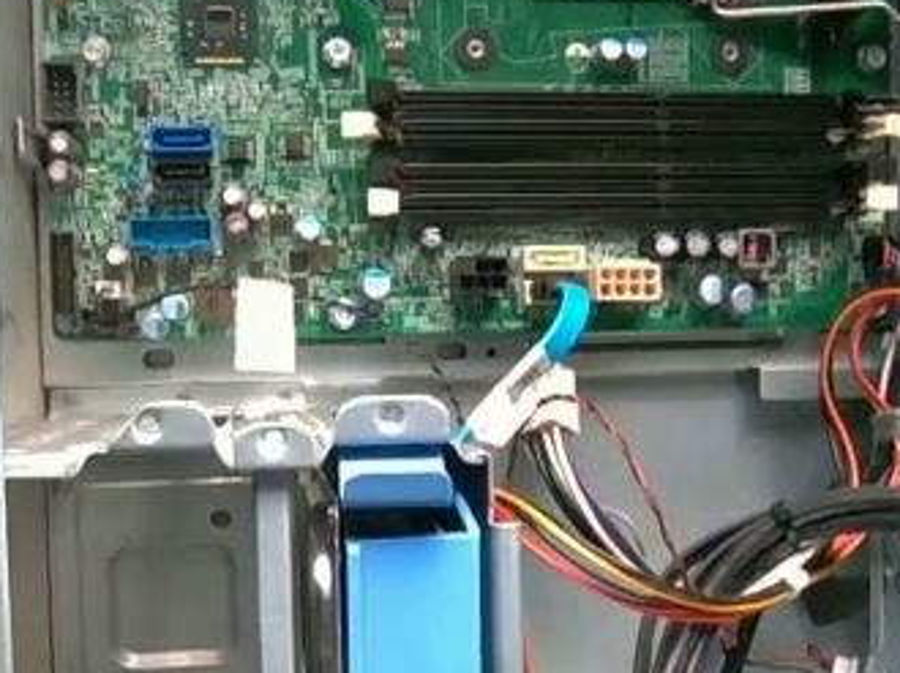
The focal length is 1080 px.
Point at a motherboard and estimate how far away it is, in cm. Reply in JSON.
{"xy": [391, 42], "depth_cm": 31.0}
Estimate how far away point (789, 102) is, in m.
0.317
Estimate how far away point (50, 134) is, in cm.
29.6
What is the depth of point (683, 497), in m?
0.340
